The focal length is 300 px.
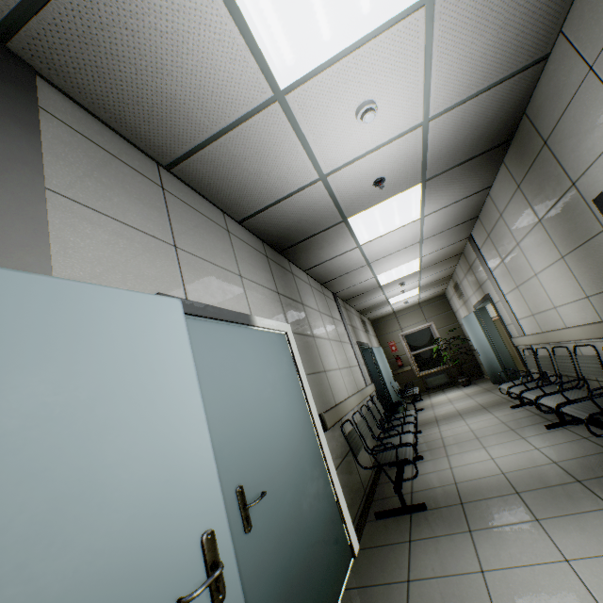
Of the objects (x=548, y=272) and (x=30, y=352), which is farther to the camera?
(x=548, y=272)

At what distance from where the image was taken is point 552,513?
2.34m

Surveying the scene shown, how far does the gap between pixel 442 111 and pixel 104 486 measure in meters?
3.33

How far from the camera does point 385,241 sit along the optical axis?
4.93m

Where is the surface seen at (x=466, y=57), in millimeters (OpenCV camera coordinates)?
(1194, -1759, 2178)

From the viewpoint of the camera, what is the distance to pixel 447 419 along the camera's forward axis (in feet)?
21.0

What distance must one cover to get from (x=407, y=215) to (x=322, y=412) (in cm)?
291

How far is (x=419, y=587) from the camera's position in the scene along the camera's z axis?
2047 mm

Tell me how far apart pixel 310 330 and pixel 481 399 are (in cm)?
566

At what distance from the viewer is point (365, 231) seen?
4.33 m

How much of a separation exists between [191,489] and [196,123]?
6.89 ft

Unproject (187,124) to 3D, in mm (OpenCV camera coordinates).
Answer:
(-756, -1167, 1992)

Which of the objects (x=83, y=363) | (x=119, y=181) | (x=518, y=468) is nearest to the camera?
(x=83, y=363)

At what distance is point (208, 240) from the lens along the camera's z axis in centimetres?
248

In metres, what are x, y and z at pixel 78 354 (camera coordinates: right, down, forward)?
(-0.73, 0.17, 0.98)

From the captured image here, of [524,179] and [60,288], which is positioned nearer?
[60,288]

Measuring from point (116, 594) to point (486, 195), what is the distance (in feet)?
17.8

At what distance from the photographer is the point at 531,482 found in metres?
2.88

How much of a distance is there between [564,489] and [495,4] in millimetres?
3707

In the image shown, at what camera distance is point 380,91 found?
87.4 inches

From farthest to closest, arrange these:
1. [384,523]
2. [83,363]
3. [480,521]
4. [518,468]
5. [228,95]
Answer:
[518,468], [384,523], [480,521], [228,95], [83,363]

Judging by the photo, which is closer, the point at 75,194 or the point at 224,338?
the point at 75,194

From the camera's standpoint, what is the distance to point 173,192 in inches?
89.4
